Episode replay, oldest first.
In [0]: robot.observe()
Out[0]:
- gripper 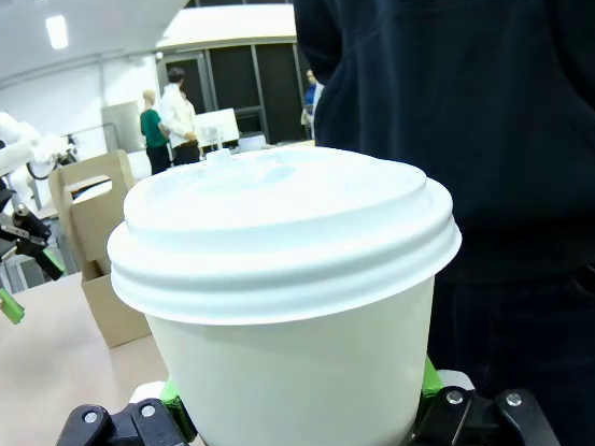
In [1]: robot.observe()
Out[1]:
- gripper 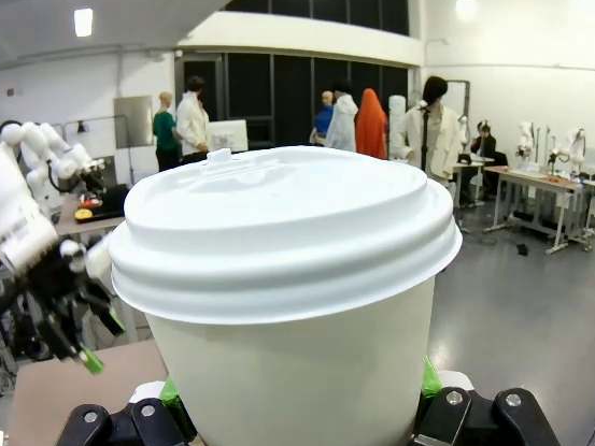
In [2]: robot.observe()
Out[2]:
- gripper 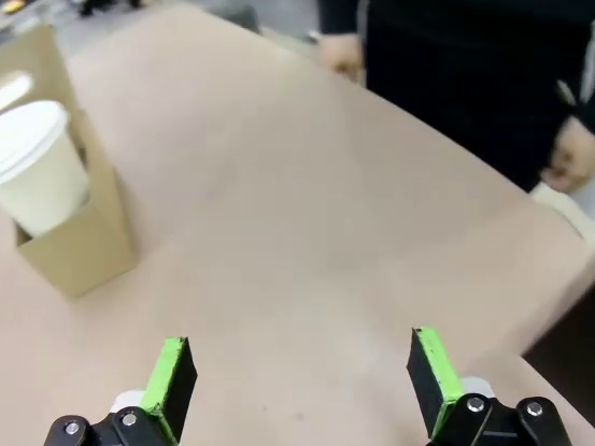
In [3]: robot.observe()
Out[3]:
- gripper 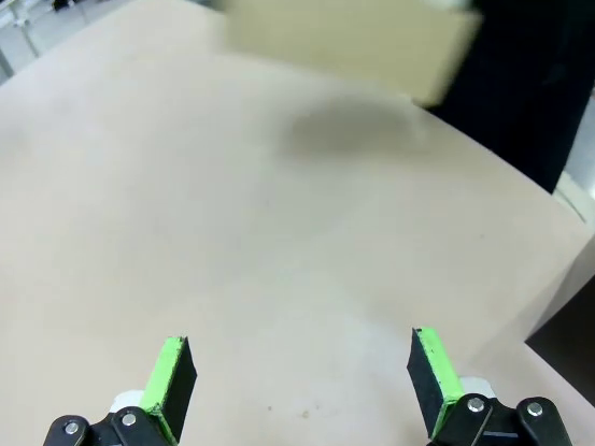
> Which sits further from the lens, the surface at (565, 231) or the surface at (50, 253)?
surface at (50, 253)
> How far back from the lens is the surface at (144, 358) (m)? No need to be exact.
0.3
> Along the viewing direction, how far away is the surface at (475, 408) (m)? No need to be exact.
0.1
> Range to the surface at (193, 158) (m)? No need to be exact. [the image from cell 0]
4.2
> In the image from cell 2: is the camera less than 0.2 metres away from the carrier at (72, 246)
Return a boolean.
False
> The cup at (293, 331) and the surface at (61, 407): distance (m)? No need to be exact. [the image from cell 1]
0.8
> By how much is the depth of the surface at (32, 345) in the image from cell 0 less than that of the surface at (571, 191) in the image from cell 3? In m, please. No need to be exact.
0.9
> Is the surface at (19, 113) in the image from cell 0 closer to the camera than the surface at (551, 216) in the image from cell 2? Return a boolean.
False
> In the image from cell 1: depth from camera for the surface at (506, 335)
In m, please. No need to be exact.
2.3
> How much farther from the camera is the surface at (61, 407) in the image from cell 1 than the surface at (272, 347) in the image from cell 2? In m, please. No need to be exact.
0.3
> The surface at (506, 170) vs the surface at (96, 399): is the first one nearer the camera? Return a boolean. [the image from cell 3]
False
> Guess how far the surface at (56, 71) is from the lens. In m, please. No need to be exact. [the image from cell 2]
0.3
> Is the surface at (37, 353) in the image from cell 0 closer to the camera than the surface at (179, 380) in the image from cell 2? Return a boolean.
False
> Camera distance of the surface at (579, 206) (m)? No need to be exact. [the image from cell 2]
1.4
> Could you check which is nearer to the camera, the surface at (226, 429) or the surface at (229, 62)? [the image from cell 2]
surface at (226, 429)
